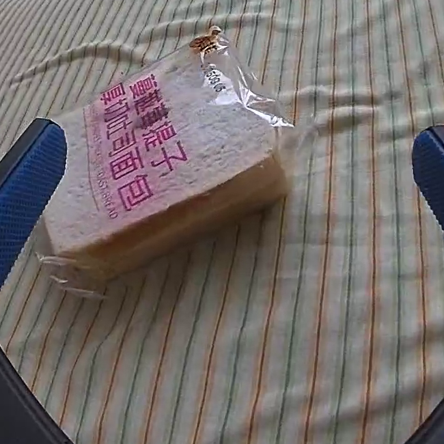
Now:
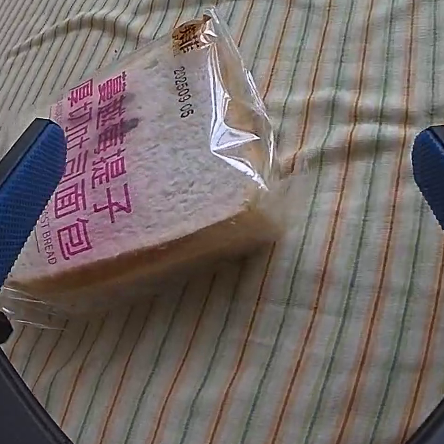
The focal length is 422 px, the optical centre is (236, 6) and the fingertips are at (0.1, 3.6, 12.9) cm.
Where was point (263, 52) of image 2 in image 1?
[253, 65]
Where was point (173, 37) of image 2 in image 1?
[191, 46]
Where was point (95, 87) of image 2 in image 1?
[126, 88]
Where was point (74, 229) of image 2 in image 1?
[134, 184]
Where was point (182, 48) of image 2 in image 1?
[202, 52]
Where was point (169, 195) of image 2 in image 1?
[204, 157]
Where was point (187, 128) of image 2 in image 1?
[212, 110]
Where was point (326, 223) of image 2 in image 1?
[323, 178]
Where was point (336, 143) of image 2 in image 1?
[321, 122]
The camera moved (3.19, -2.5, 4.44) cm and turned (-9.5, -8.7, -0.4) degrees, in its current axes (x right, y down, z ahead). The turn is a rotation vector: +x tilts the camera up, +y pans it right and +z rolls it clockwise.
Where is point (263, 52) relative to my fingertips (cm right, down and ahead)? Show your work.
Match in image 1: (253, 65)
Lens distortion: small
With the camera's turn undone = (253, 65) rotated by (9.5, 8.7, 0.4) degrees = (318, -5)
Disparity in y = -5 - 52 = -57 px
Pixels from centre = -5 - 6 = -11 px
Depth = (focal length × move down - pixels from centre × move ahead) / disparity = (422 × (-2.5) - (-11) × 4.44) / (-57) = (-1055 - (-48.84)) / (-57) = -1006.16 / (-57) = 17.7 cm
Right of the camera = (x - centre x) × depth / focal length = (263 - 236) × 17.7 / 422 = 1.1 cm
Down from the camera = (y - centre y) × depth / focal length = (52 - 6) × 17.7 / 422 = 1.9 cm
From the fingertips = (right, down, depth) - fingertips = (1.1, 1.9, 17.7) - (0.1, 3.6, 12.9) = (1.0, -1.7, 4.8) cm
Would the fingertips close on that exact spot? no
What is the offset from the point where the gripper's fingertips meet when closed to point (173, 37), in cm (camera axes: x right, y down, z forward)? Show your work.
Match in image 1: (191, 46)
Lens distortion: small
With the camera's turn undone = (191, 46) rotated by (9.5, 8.7, 0.4) degrees = (255, -24)
Disparity in x = 255 - 173 = 82 px
Pixels from centre = 255 - 236 = 19 px
Depth = (focal length × move right - pixels from centre × move ahead) / disparity = (422 × 3.19 - 19 × 4.44) / 82 = (1346.18 - 84.36) / 82 = 1261.82 / 82 = 15.4 cm
Right of the camera = (x - centre x) × depth / focal length = (173 - 236) × 15.4 / 422 = -2.3 cm
Down from the camera = (y - centre y) × depth / focal length = (37 - 6) × 15.4 / 422 = 1.1 cm
From the fingertips = (right, down, depth) - fingertips = (-2.3, 1.1, 15.4) - (0.1, 3.6, 12.9) = (-2.4, -2.5, 2.5) cm
Would the fingertips close on that exact spot? no
